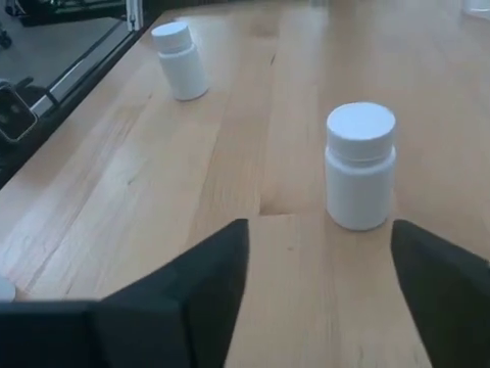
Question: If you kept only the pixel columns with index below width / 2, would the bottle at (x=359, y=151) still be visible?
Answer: No.

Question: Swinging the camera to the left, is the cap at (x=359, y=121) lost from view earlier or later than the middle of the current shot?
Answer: Earlier.

